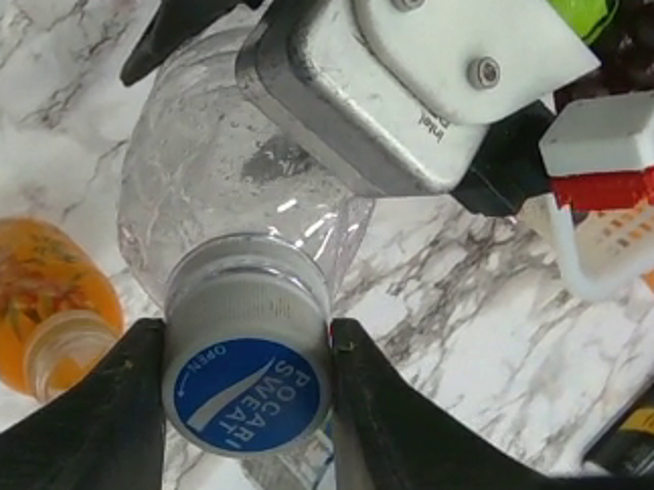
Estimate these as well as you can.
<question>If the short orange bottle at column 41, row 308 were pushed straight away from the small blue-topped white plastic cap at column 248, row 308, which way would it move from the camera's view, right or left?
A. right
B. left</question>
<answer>B</answer>
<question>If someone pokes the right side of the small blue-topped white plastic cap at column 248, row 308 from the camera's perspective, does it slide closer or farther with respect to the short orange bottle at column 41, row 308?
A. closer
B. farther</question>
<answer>A</answer>
